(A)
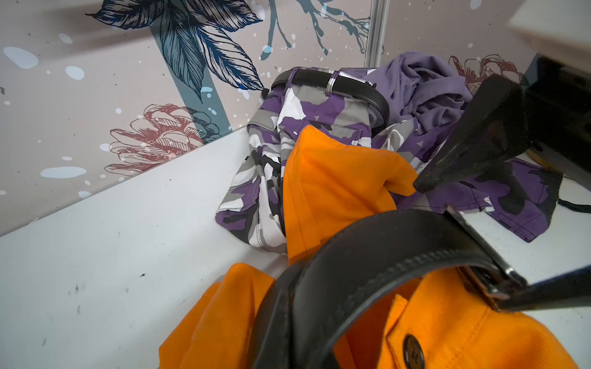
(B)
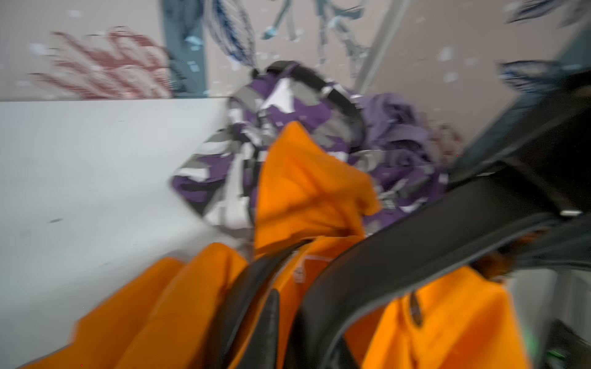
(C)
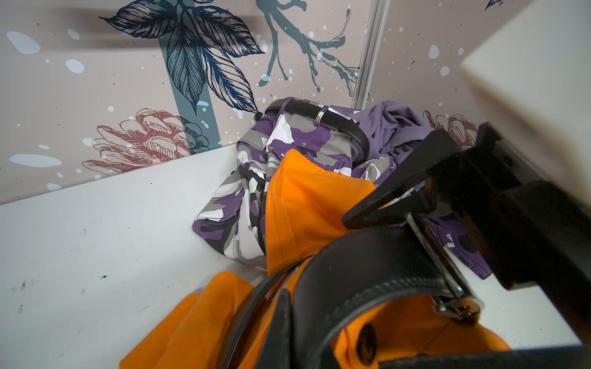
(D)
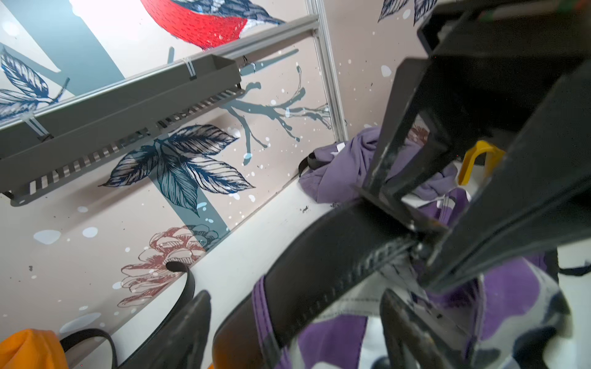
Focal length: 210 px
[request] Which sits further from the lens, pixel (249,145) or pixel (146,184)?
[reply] Pixel (249,145)
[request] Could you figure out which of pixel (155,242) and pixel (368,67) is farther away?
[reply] Pixel (368,67)
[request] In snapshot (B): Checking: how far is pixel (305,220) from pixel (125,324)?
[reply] ~8in
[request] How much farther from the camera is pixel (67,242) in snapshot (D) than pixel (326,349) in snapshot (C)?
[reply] 15in
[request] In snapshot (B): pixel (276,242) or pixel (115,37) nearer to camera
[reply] Pixel (276,242)
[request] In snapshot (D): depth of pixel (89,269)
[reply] ~18in
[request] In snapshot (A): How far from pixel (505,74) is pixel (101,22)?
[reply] ~34in
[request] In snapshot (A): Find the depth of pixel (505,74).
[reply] ~20in
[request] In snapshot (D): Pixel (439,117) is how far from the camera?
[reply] ~4in
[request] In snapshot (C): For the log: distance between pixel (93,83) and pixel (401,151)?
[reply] ~27in
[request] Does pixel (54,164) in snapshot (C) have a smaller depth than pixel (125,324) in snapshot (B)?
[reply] No
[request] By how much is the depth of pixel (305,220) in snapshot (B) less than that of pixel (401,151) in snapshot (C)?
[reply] 9in
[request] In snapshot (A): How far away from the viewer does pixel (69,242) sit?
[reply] ~15in
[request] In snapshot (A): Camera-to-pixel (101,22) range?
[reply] ~15in
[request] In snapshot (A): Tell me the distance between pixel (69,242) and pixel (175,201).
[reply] ~7in
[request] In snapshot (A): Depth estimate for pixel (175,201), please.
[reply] ~16in
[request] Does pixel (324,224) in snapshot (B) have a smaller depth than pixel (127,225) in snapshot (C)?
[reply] Yes
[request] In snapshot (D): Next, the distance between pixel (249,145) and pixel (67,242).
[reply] ~18in
